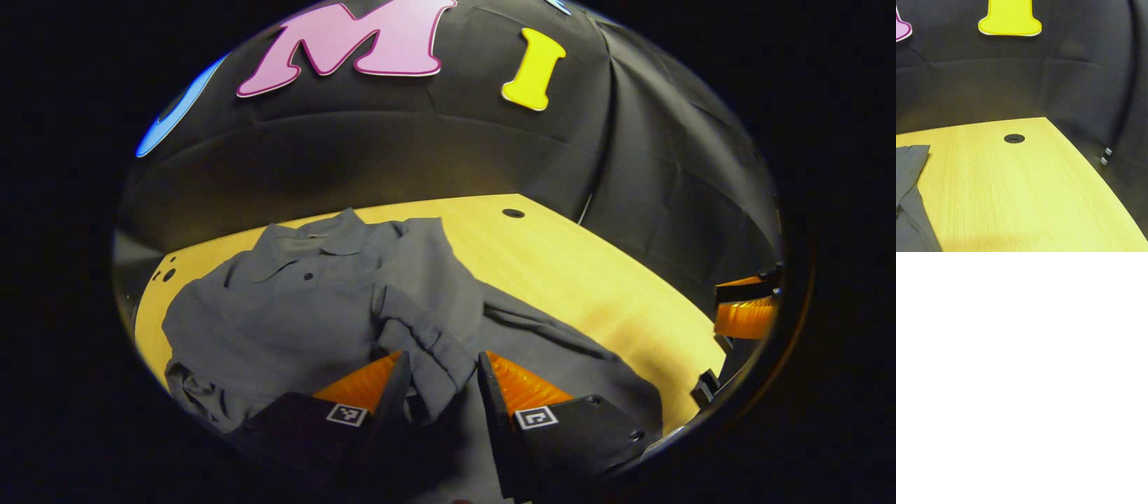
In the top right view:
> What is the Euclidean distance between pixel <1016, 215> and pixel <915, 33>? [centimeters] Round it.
49 centimeters.
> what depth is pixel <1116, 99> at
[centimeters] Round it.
62 centimeters.
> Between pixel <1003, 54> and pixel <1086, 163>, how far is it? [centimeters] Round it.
36 centimeters.
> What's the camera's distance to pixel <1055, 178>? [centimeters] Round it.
38 centimeters.
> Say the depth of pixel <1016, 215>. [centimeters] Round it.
29 centimeters.
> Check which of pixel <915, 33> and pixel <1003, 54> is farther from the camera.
Pixel <1003, 54>.
